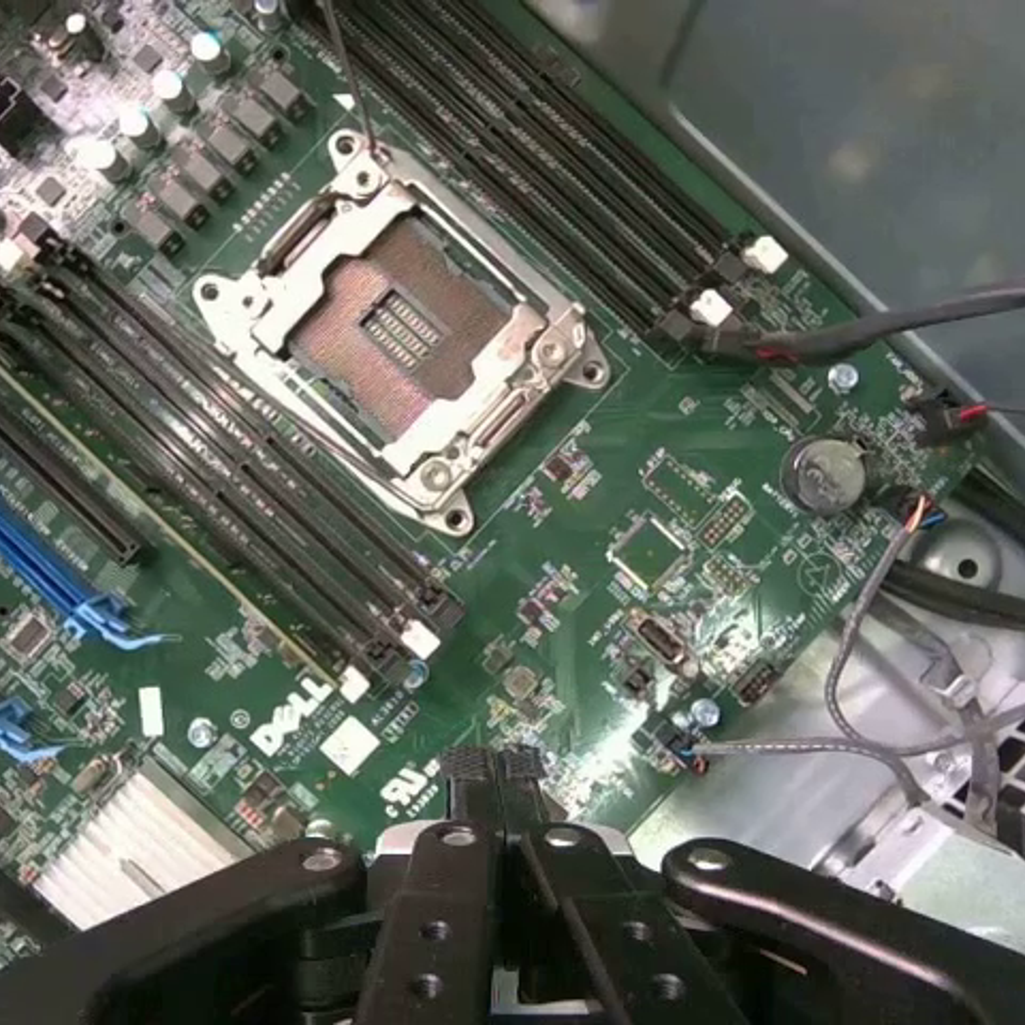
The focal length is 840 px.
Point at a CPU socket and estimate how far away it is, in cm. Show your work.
Location: (389, 319)
Edges: (286, 225), (511, 434)
Size in pixels = sqrt((511 - 286)**2 + (434 - 225)**2) = 307 px
Real size ~ 8.5 cm
Depth = focal length * real size / size in pixels = 840 * 8.5 / 307 = 23.3 cm
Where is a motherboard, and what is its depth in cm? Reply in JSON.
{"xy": [250, 458], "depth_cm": 23.4}
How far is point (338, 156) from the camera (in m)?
0.234
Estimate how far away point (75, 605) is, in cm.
22.8
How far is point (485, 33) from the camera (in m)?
0.233
